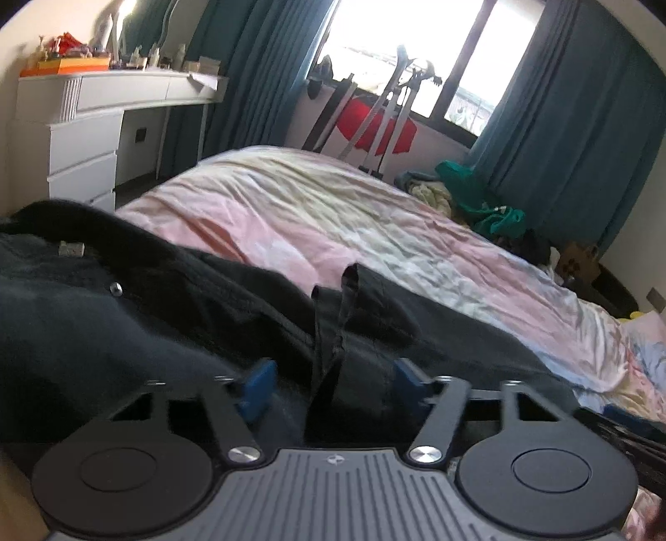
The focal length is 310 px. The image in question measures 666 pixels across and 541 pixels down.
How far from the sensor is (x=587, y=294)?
115.2 centimetres

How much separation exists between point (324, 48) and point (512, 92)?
1196 millimetres

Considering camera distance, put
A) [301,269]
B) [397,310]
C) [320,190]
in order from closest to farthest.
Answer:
[397,310] → [301,269] → [320,190]

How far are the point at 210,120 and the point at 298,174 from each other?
1.57 meters

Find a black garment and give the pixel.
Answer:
[125, 316]

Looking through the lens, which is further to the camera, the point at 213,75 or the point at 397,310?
the point at 213,75

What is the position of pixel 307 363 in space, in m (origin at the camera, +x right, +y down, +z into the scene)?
(-0.018, 0.046, 0.190)

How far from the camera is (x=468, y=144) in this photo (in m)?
1.73

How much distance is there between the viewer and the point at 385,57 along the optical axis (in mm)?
1553

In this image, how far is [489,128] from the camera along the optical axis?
1503 mm

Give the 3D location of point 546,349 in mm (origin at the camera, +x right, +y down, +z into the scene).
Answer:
(380, 108, 462)

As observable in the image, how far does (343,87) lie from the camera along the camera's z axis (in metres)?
0.92

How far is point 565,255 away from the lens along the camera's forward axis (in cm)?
158.6

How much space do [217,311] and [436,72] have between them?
1.21 metres

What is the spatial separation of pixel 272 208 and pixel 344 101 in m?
0.89

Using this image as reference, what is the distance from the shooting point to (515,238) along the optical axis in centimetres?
139.1

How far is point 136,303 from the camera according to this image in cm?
17.4

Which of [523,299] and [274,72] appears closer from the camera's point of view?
[523,299]

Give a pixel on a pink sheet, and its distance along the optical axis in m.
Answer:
[333, 217], 0.502 m
